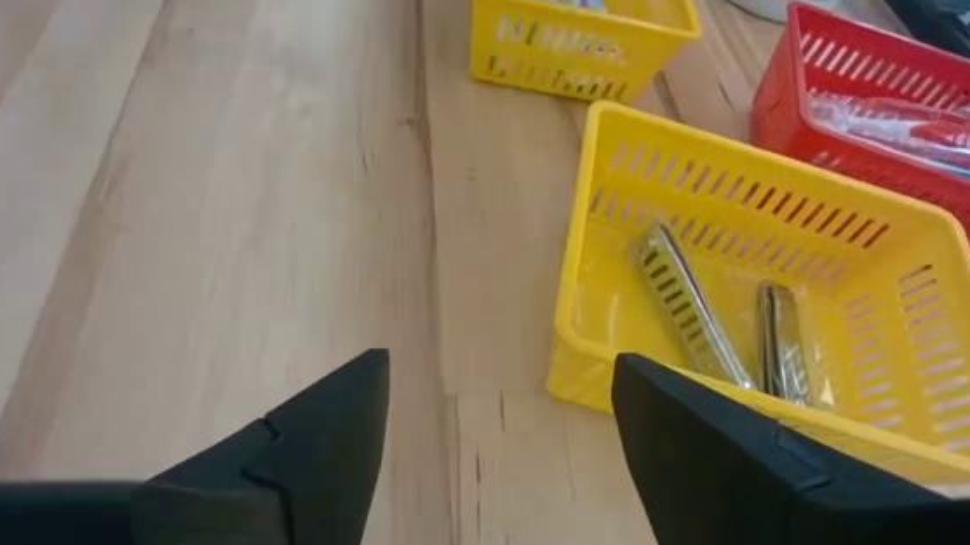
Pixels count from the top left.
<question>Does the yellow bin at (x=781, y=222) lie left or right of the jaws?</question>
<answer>right</answer>
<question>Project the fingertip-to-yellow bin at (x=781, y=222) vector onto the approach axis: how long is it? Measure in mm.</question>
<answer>134</answer>
